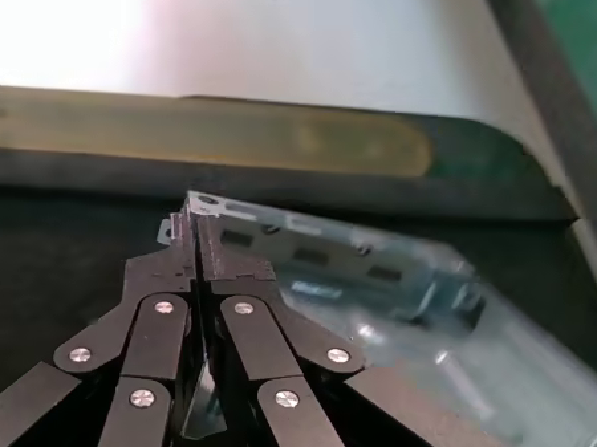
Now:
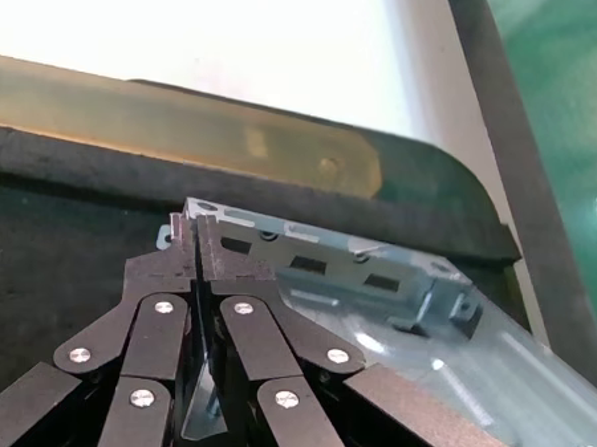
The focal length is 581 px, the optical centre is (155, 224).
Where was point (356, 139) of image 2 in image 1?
[401, 125]
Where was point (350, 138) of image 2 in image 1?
[395, 124]
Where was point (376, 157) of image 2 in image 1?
[423, 138]
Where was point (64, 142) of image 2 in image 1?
[134, 159]
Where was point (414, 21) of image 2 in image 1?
[444, 6]
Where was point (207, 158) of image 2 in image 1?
[263, 158]
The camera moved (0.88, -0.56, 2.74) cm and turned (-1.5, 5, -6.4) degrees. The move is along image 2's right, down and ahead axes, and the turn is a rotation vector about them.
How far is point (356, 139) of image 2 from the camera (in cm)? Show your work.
Match in image 1: (401, 125)
Lens distortion: small
Corrected for the turn = (401, 125) rotated by (1.5, -5, 6.4) degrees = (354, 137)
Shift in x = 354 - 356 = -2 px, too small to triangulate
Estimated depth ≈ 30.0 cm
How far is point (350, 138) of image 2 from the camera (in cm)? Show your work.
Match in image 1: (395, 124)
Lens distortion: small
Corrected for the turn = (395, 124) rotated by (1.5, -5, 6.4) degrees = (349, 136)
Shift in y = 136 - 138 = -2 px, too small to triangulate
Estimated depth ≈ 30.0 cm
